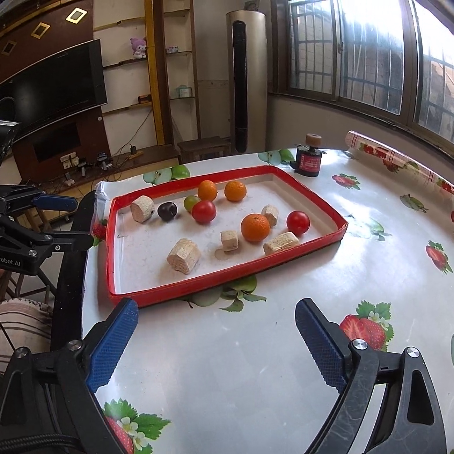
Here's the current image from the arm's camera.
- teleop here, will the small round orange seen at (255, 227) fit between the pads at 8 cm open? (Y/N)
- Y.
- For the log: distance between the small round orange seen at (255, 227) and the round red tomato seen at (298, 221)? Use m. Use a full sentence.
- The straight-line distance between the small round orange seen at (255, 227) and the round red tomato seen at (298, 221) is 0.061 m.
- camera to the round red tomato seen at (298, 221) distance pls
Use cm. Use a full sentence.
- The z-distance from the camera to the round red tomato seen at (298, 221) is 26.3 cm.
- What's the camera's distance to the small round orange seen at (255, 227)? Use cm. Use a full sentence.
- Seen from the camera, the small round orange seen at (255, 227) lies at a depth of 25.3 cm.
